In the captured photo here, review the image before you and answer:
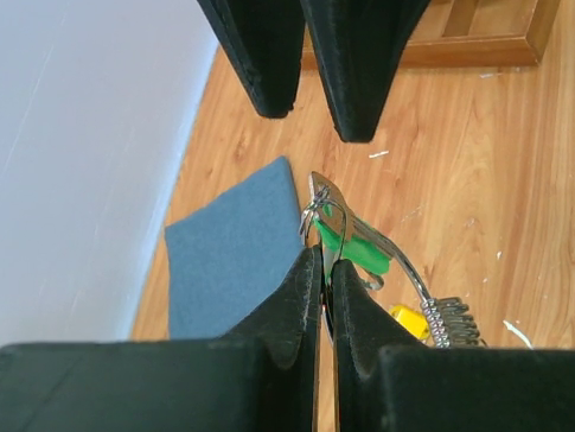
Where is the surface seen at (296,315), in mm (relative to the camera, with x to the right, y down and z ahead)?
(2, 19, 92)

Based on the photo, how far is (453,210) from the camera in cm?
44.7

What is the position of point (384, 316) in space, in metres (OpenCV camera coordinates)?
(0.019, 0.020, 0.091)

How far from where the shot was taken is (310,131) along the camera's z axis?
0.62 metres

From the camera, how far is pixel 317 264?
0.13 meters

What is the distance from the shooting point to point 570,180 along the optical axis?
0.38m

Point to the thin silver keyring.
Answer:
(333, 215)

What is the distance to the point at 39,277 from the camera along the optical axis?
2.329 ft

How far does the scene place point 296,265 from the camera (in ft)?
0.42

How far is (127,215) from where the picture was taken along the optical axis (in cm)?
79.4

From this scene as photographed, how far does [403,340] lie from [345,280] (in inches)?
1.35

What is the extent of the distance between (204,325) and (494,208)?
15.58 inches

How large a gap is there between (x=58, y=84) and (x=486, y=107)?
60.3cm

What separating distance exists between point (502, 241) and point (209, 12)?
14.44 inches

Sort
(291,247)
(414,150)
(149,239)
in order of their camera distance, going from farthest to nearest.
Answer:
(149,239), (291,247), (414,150)

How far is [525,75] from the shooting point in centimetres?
43.4

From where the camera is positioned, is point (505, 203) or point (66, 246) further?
point (66, 246)

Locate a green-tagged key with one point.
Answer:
(352, 253)

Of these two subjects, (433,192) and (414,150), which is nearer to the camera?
(433,192)
